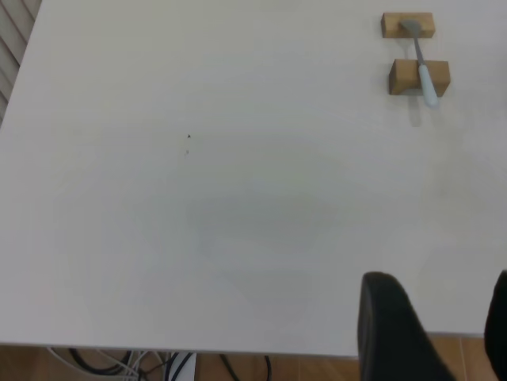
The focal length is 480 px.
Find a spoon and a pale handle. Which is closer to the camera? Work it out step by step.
Spoon: at (413, 25), depth ≈ 60.1 cm
Pale handle: at (428, 90), depth ≈ 53.5 cm
Comparison: 53.5 < 60.1
Closer to the camera: pale handle
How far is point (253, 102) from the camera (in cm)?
57.8
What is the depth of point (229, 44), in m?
0.62
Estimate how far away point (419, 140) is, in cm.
54.9
